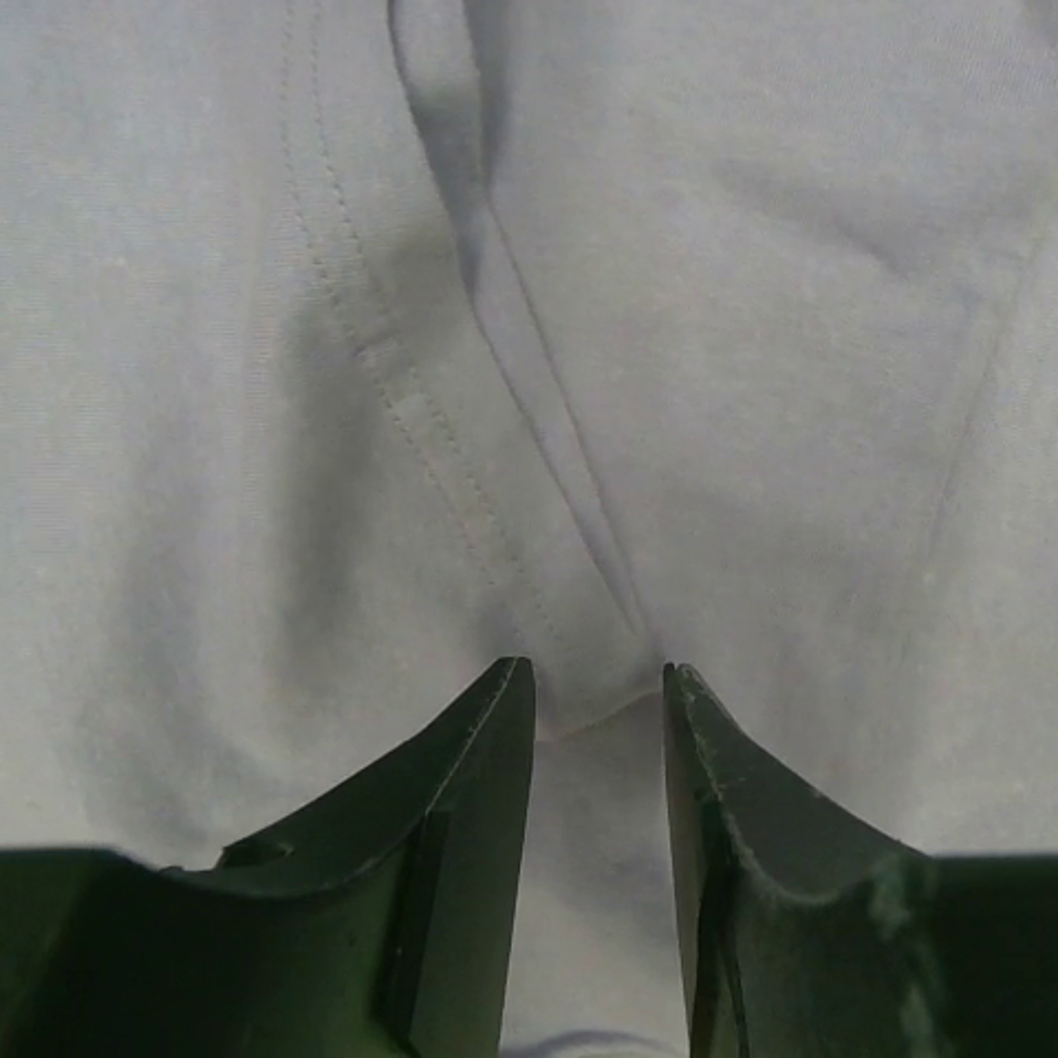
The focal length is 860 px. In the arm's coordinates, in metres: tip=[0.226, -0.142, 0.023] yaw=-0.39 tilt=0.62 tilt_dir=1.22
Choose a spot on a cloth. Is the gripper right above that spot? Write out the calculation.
Cloth: pixel (854, 358)
Going straight down, the gripper lands at: (602, 648)
Gap right in the picture ~ 0.045 m
Gap up in the picture ~ 0.054 m
Picture right, in the arm's axes = (cos(yaw), sin(yaw)) = (cos(-0.39), sin(-0.39)) = (0.925, -0.380)
Picture up, in the arm's axes = (-sin(yaw), cos(yaw)) = (0.380, 0.925)
Move = gap right * picture right + gap up * picture up = 0.045 * (0.925, -0.380) + 0.054 * (0.380, 0.925) = (0.062, 0.033) m
New position = tip + move = (0.226, -0.142) + (0.062, 0.033) = (0.288, -0.109) m
Length of the move = sqrt(0.062**2 + 0.033**2) = 0.070 m
Lined up (within 0.02 m)? 0.070 >= 0.02, so no
